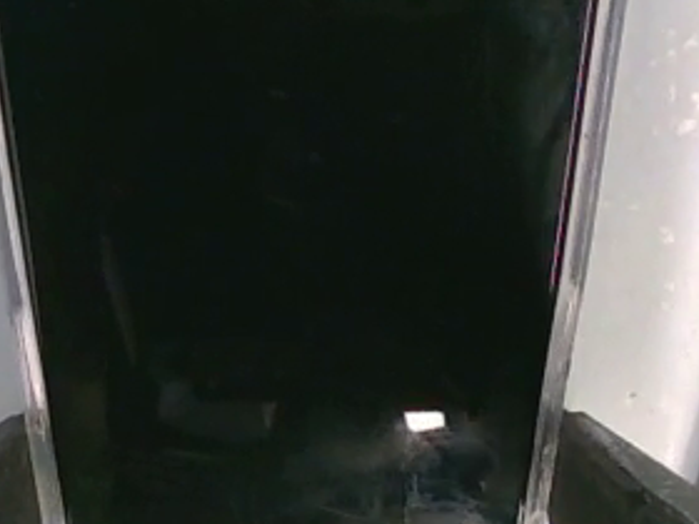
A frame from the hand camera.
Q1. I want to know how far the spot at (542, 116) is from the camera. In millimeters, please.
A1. Maybe 125 millimeters.

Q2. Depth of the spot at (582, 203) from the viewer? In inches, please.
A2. I'd say 5.2 inches.

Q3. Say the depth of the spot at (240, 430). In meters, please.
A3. The depth is 0.142 meters.

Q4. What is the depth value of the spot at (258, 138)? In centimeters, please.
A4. 12.3 centimeters.

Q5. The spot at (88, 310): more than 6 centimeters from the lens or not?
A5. Yes

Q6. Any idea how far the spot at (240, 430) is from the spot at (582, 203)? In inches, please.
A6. ~2.3 inches

